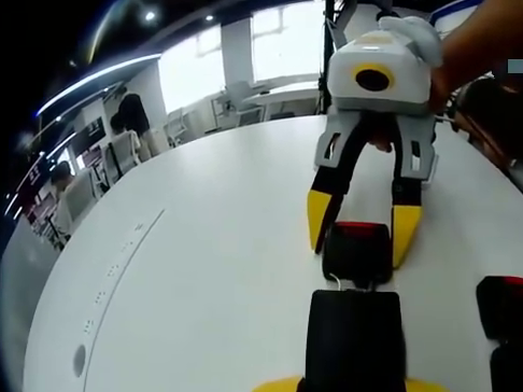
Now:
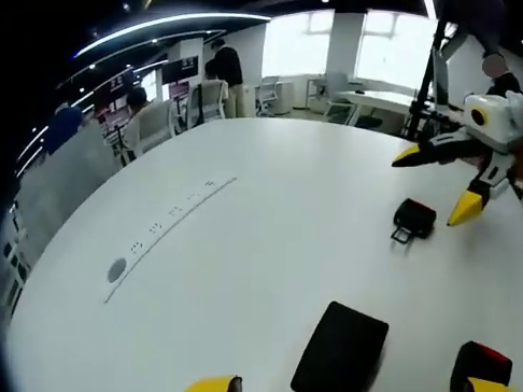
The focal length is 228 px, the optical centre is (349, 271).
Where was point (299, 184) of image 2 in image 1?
[230, 190]
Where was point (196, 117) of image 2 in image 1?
[116, 177]
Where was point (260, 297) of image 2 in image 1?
[229, 327]
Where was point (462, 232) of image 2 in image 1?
hidden
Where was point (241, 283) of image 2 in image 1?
[201, 319]
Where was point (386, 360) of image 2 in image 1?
[407, 338]
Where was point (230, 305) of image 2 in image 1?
[199, 350]
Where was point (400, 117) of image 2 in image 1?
[311, 101]
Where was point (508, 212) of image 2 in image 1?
[453, 147]
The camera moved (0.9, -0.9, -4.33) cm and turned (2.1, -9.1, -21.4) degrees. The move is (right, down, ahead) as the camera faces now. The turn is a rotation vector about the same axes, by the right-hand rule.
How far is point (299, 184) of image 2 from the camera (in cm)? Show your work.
In image 1: (230, 190)
Lens distortion: too large to triangulate
Depth by eye ≈ 33.8 cm
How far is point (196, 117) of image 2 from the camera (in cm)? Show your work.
In image 1: (116, 177)
Lens distortion: too large to triangulate
Depth by eye ≈ 153.5 cm
